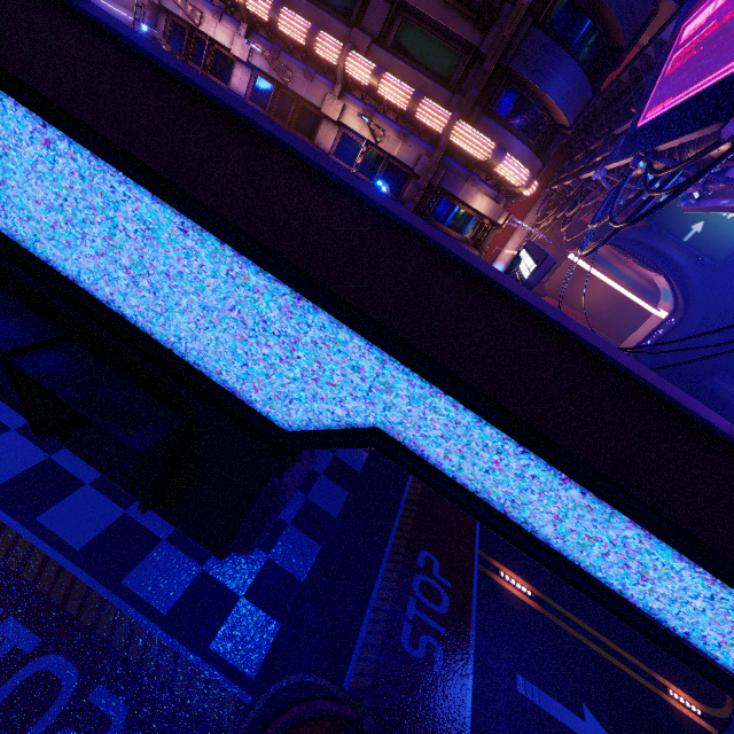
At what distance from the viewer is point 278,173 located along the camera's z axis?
949 millimetres

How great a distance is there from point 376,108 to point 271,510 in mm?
18760

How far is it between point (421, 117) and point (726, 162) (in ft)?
33.9

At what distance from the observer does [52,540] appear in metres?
6.12

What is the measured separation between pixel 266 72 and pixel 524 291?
69.1ft

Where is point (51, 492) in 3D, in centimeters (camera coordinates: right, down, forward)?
(-571, 227, 663)

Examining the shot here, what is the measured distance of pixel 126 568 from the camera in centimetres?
634

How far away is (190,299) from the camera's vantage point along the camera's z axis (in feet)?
4.08

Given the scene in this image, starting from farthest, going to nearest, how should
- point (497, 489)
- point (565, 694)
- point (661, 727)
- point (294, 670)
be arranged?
point (661, 727) > point (565, 694) > point (294, 670) > point (497, 489)

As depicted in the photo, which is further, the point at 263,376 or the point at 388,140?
the point at 388,140

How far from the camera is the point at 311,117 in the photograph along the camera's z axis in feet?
57.3

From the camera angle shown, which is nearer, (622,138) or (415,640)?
(415,640)

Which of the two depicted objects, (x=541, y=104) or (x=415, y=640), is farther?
(x=541, y=104)

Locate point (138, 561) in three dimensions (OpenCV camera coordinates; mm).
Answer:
(-4050, 3441, 6496)

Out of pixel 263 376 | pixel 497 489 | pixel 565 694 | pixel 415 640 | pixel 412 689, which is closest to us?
pixel 497 489

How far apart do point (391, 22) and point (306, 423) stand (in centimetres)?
1984

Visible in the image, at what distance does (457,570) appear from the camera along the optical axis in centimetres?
985

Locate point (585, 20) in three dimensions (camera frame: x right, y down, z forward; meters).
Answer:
(8.25, -13.09, 13.85)

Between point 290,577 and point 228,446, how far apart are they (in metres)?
7.48

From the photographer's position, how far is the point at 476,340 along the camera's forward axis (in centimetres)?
96

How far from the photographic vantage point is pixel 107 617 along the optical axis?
5.74m

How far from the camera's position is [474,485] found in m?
1.18

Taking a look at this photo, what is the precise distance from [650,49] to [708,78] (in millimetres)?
9913
